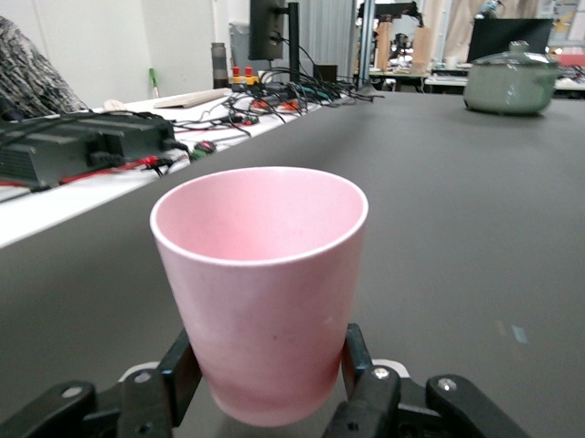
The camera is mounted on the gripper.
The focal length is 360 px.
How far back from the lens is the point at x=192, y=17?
241.1 cm, roughly.

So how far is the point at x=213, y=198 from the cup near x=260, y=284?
I get 6.4 cm.

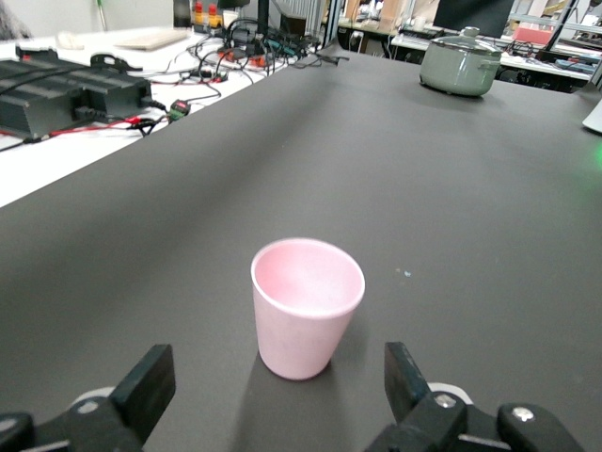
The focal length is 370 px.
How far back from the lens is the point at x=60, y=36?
104.4 cm, roughly.

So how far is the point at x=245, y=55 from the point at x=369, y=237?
I get 103.5 cm.

